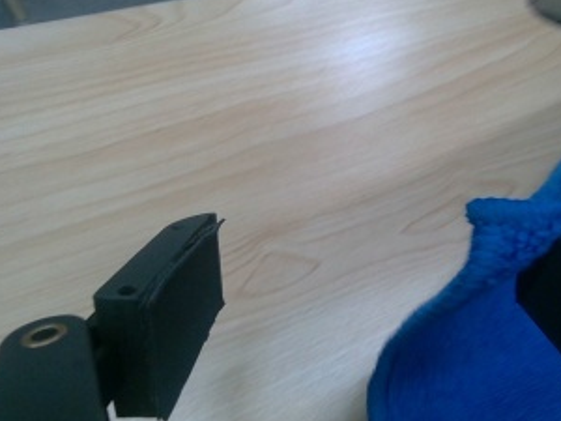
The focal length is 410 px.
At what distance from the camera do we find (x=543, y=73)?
217 millimetres

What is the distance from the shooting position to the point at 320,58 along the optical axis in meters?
0.221

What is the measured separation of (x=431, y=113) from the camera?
199 millimetres

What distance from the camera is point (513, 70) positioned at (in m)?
0.219

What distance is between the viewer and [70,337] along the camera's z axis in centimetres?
6.6

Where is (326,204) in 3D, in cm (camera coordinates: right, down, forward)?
(2.0, -0.2, 17.0)

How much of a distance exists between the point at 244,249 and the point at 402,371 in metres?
0.073

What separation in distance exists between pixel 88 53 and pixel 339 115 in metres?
0.134

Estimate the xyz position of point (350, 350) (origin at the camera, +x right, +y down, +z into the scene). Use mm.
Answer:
(24, 48, 138)

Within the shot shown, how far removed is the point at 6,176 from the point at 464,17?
26.1cm

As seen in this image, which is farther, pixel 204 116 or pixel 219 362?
pixel 204 116

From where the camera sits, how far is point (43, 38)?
227 mm

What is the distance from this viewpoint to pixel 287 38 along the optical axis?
9.07 inches

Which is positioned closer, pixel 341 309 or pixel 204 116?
pixel 341 309

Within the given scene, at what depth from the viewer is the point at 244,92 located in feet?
0.678

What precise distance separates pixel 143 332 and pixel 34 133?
159 mm

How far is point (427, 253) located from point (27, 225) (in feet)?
0.511

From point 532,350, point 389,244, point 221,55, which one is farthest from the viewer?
point 221,55

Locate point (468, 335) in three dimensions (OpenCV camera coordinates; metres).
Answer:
(0.065, 0.044, 0.134)

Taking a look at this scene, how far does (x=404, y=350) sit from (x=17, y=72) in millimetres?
219

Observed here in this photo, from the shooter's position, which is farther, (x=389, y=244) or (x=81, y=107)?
(x=81, y=107)

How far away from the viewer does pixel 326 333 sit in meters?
0.141

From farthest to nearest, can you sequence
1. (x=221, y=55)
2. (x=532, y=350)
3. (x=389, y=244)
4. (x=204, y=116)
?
1. (x=221, y=55)
2. (x=204, y=116)
3. (x=389, y=244)
4. (x=532, y=350)
